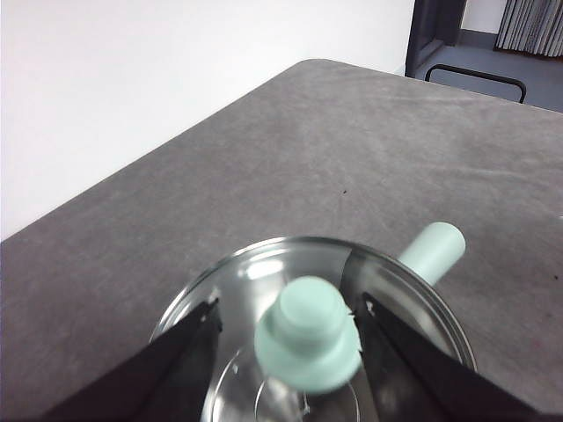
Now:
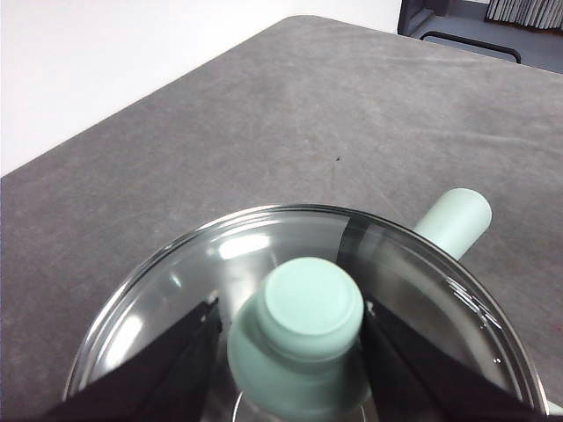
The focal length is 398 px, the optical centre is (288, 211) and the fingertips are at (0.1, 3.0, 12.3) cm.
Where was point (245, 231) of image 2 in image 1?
[266, 258]
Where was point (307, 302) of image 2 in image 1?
[307, 307]
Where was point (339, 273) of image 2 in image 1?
[330, 287]
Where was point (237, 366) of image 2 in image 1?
[263, 352]
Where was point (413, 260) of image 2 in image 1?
[398, 283]
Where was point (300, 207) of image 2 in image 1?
[309, 238]
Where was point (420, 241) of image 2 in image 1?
[402, 268]
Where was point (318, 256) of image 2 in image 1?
[318, 275]
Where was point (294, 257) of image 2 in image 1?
[303, 278]
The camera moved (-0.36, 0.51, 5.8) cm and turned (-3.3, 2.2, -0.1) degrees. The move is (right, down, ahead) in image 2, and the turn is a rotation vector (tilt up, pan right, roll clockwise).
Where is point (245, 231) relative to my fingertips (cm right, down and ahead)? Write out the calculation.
Match in image 1: (266, 258)
Lens distortion: small
Without the rotation = (266, 258) rotated by (3.3, -2.2, 0.1) degrees = (251, 235)
Disparity in x = 251 − 245 = 6 px, too small to triangulate
Depth ≈ 20.0 cm
Right of the camera = (x − centre x) × depth ÷ focal length = (245 − 288) × 20.0 ÷ 398 = -2.2 cm
Down from the camera = (y − centre y) × depth ÷ focal length = (231 − 211) × 20.0 ÷ 398 = 1.0 cm
Offset = (right, down, depth) − fingertips = (-2.2, 1.0, 20.0) − (0.1, 3.0, 12.3) = (-2.3, -2.0, 7.7) cm
Would the fingertips close on that exact spot? no
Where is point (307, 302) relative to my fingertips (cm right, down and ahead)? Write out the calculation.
Match in image 1: (307, 307)
Lens distortion: small
Without the rotation = (307, 307) rotated by (3.3, -2.2, 0.1) degrees = (291, 283)
Disparity in y = 283 − 302 = -19 px
Pixels from centre = 283 − 211 = 72 px
Depth = (focal length × move down − pixels from centre × move ahead) ÷ disparity = (398 × 0.51 − 72 × 5.8) ÷ (-19) = (202.98 − 417.6) ÷ (-19) = -214.62 ÷ (-19) = 11.3 cm
Right of the camera = (x − centre x) × depth ÷ focal length = (307 − 288) × 11.3 ÷ 398 = 0.5 cm
Down from the camera = (y − centre y) × depth ÷ focal length = (302 − 211) × 11.3 ÷ 398 = 2.6 cm
Offset = (right, down, depth) − fingertips = (0.5, 2.6, 11.3) − (0.1, 3.0, 12.3) = (0.4, -0.4, -1.0) cm
Would the fingertips close on that exact spot? yes
